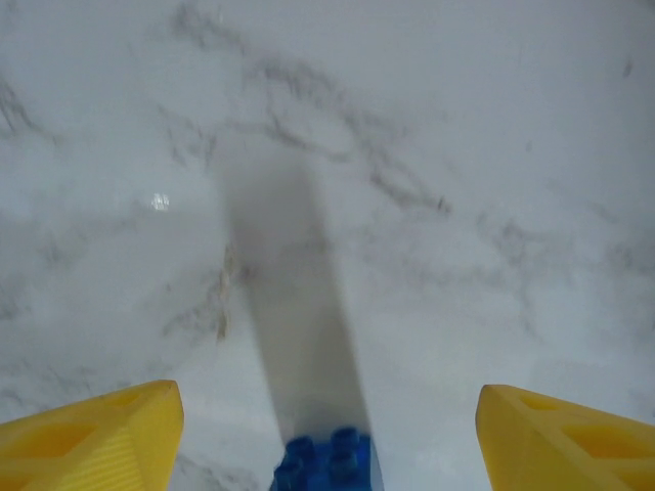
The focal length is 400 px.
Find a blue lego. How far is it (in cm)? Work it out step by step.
Pixel: (328, 462)
Edges: (282, 458), (370, 458)
Apparent size = 370 - 282 = 88 px
Physical size ≈ 2.9 cm
Depth = focal length × physical size / apparent size = 400 × 2.9 / 88 = 13.2 cm
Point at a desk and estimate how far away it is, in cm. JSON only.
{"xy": [482, 153], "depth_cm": 13.8}
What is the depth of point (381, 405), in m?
0.140
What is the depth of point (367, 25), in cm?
14.3
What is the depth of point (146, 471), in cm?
7.7
